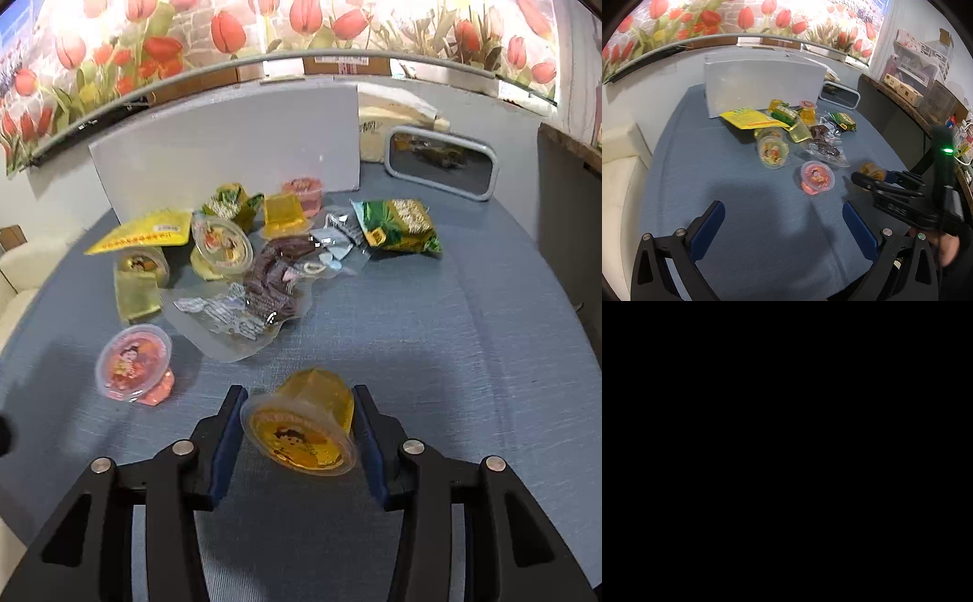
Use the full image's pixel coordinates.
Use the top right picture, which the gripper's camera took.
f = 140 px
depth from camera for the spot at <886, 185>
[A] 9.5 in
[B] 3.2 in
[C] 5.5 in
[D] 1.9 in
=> C
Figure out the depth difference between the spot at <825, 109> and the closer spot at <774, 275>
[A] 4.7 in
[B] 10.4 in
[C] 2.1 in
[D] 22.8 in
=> B
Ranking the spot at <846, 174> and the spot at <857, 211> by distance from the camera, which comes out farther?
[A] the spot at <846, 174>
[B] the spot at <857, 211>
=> A
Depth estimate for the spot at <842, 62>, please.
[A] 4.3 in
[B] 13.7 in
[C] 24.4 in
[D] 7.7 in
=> C
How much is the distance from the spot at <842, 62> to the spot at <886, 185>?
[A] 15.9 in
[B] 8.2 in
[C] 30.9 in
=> C
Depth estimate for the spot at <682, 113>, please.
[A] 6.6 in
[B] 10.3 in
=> B
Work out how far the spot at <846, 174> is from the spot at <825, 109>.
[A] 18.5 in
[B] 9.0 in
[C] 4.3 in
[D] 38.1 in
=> B
